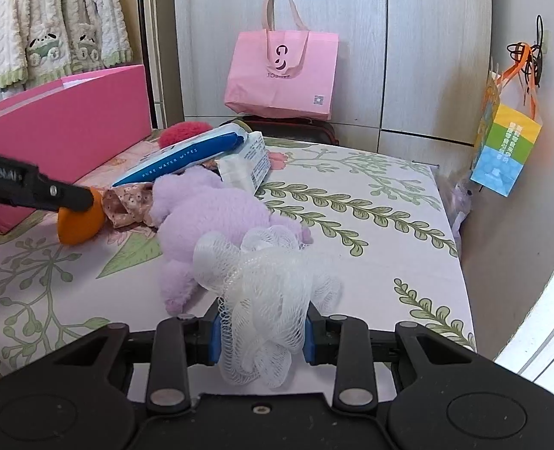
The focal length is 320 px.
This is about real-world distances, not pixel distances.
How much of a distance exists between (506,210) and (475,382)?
784 millimetres

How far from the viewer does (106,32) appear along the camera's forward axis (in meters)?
0.92

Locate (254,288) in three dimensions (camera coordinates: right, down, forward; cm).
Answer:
(-0.8, 2.3, 11.6)

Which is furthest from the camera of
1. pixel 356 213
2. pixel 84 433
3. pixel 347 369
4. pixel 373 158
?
pixel 373 158

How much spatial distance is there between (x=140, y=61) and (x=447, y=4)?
45.71 inches

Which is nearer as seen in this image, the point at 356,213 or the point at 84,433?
the point at 84,433

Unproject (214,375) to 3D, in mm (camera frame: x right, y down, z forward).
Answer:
(-27, 67, 129)

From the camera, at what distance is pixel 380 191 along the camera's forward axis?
0.30m

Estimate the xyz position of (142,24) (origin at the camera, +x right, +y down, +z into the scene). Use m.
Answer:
(-0.379, -0.585, 0.732)

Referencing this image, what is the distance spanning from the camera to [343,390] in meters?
0.06

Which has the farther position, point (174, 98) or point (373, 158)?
point (174, 98)

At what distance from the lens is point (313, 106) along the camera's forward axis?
825mm

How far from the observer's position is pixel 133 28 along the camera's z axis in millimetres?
1028

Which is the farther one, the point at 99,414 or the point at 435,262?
the point at 435,262

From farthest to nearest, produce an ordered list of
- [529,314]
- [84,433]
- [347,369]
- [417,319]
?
1. [529,314]
2. [417,319]
3. [347,369]
4. [84,433]

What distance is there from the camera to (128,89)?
1.214 feet

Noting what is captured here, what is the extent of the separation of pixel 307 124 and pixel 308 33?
0.910 ft

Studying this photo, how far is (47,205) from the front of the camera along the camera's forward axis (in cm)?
16.2

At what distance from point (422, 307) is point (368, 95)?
90.0 centimetres

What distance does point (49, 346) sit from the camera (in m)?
0.14

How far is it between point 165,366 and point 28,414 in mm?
34

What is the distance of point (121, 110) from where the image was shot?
0.37 metres

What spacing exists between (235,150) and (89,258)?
5.73 inches
